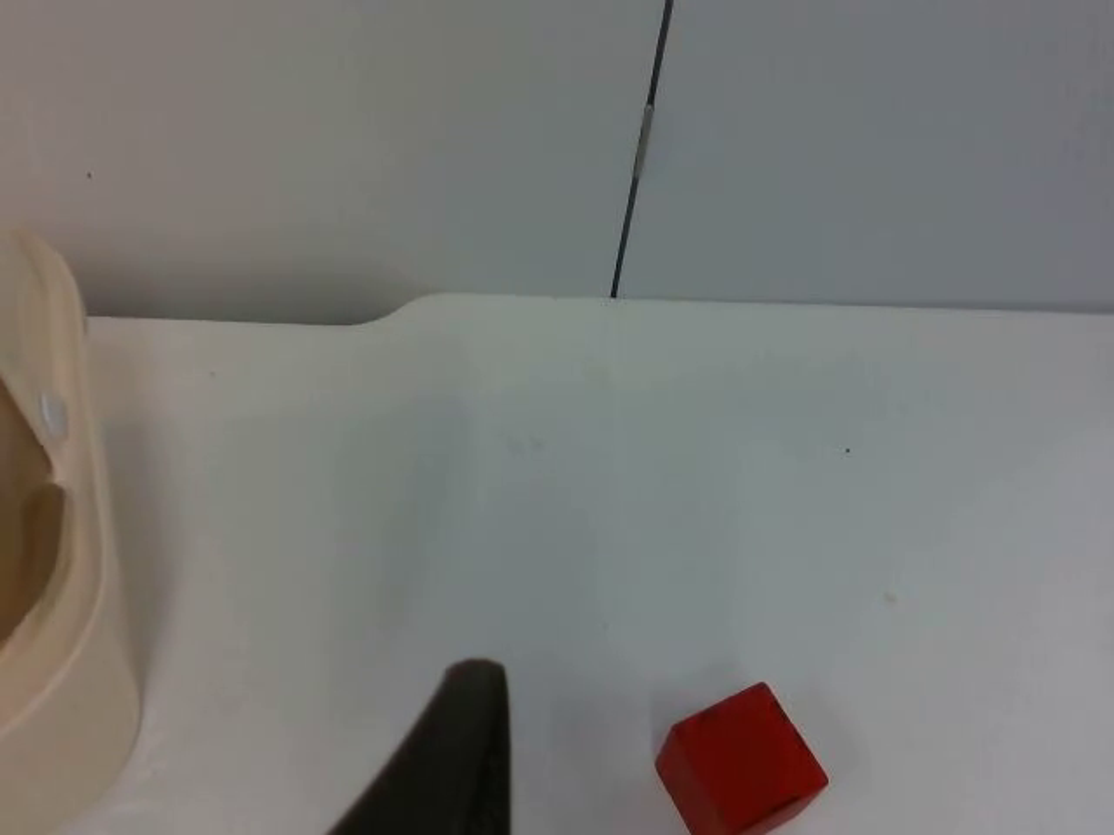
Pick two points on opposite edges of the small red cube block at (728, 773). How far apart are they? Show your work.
Physical span: about 6.6 cm
Endpoints: (675, 803), (800, 734)
Span in pixels = sqrt((800 - 675)^2 + (803 - 734)^2) = 143 px
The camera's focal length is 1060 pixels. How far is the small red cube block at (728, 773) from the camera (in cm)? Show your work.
Distance from the camera = focal length * physical span / span in pixels = 1060 * 6.6 / 143 = 48.9 cm
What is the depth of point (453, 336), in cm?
64.6
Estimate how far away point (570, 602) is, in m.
0.55
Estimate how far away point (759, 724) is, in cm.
46.2
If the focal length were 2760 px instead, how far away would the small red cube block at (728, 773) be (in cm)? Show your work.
Distance from the camera = focal length * physical span / span in pixels = 2760 * 6.6 / 143 = 127.4 cm
